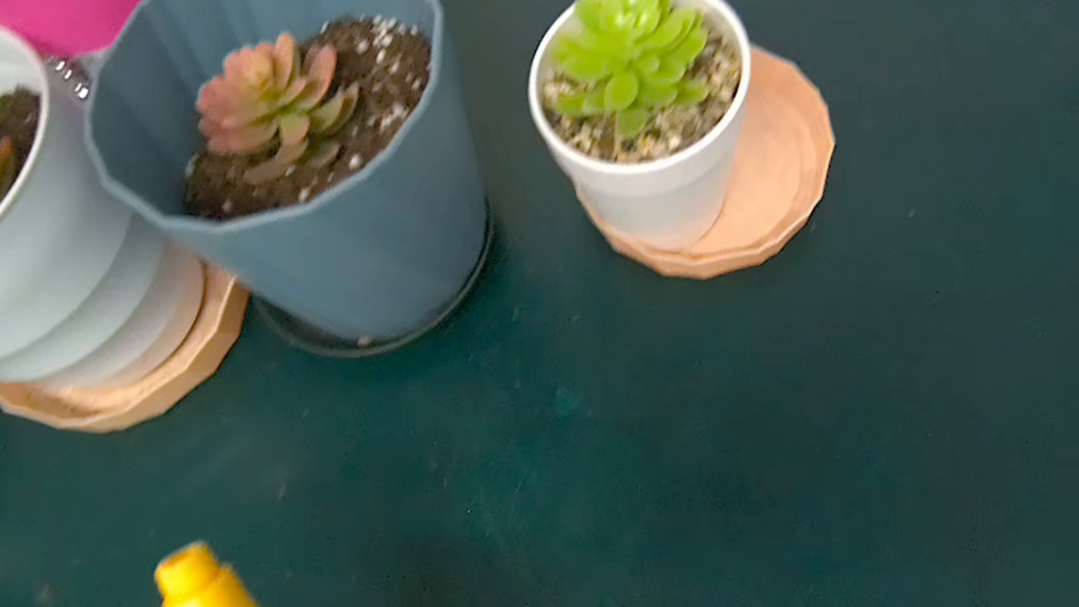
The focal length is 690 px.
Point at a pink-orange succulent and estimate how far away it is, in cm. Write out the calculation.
Pixel: (266, 104)
Edges: (201, 132), (329, 89)
Size in the image = sqrt((329 - 201)^2 + (132 - 89)^2) = 135 px
Real size: about 5.6 cm
Depth = focal length * real size / size in the image = 690 * 5.6 / 135 = 28.6 cm
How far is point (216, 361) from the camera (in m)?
0.356
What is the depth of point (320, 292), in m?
0.283
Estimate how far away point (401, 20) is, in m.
0.294
